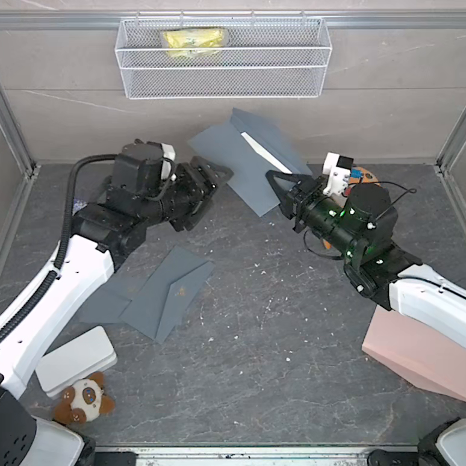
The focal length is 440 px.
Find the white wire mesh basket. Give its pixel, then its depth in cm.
(266, 63), 89.9 cm
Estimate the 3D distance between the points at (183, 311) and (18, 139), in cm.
65.8
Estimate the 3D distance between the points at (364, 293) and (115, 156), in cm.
39.3
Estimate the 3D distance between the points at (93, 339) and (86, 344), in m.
0.01
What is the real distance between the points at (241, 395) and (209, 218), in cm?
42.8
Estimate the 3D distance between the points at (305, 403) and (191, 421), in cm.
21.8
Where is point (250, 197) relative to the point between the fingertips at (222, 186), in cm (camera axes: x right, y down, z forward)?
4.8, 1.9, -1.5
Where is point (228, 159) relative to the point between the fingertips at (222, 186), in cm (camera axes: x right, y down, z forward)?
1.1, -5.0, 3.4
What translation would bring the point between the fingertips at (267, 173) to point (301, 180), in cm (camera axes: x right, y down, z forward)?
5.3, 1.5, -4.1
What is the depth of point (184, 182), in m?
0.67
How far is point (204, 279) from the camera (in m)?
1.00
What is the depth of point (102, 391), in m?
0.83
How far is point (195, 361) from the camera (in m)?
0.88
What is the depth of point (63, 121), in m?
1.14
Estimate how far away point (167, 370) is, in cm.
86.8
